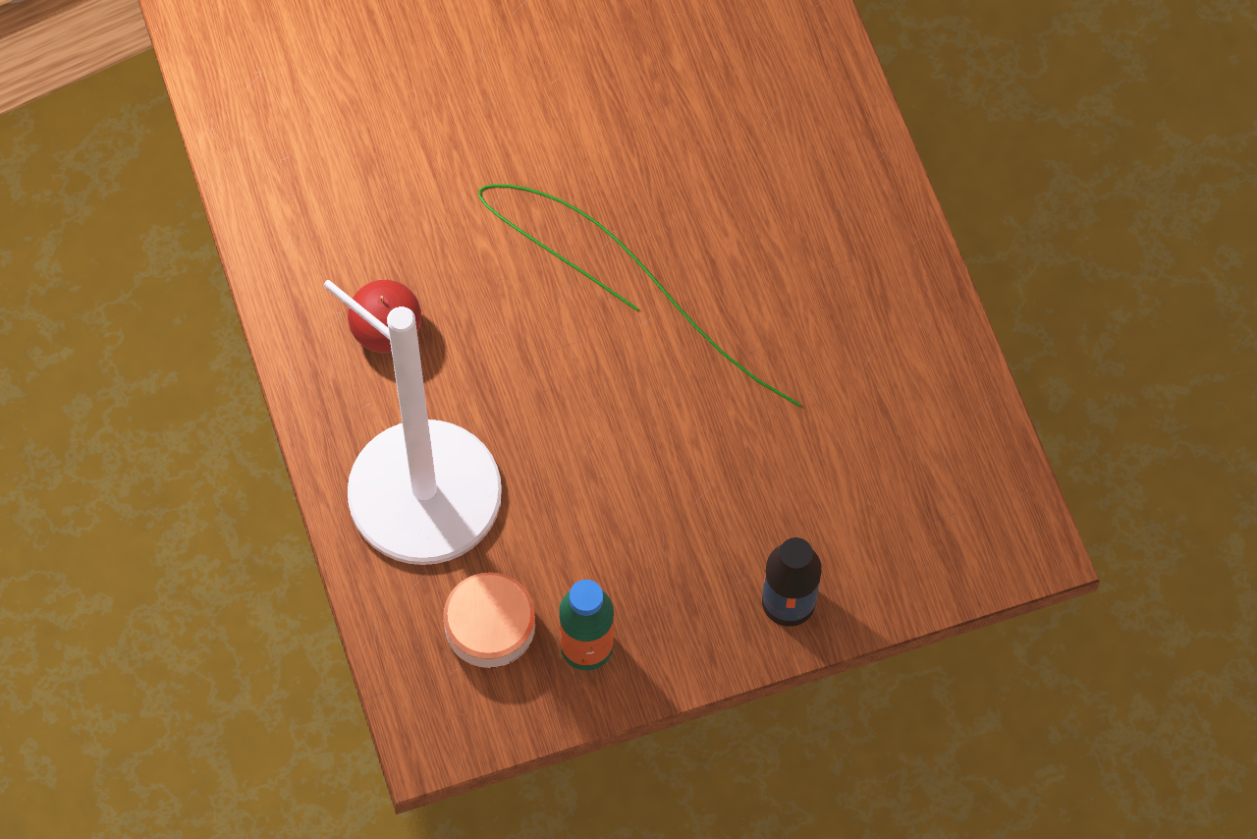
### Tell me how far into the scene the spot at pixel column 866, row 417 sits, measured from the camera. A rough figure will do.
About 3.0 m from the camera.

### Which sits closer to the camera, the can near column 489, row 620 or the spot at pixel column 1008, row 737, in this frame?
Pretty sure it's the can near column 489, row 620.

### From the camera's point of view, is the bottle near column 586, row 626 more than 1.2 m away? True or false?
True.

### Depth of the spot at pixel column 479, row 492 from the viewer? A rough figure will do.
About 3.0 m.

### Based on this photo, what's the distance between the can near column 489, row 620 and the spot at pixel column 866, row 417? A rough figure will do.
About 0.4 m.

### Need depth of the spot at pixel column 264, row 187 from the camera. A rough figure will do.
The depth is 3.1 m.

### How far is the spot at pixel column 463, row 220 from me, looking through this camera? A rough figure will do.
Estimated at 3.1 m.

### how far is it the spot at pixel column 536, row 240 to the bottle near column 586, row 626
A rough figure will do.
Looks like 0.5 m.

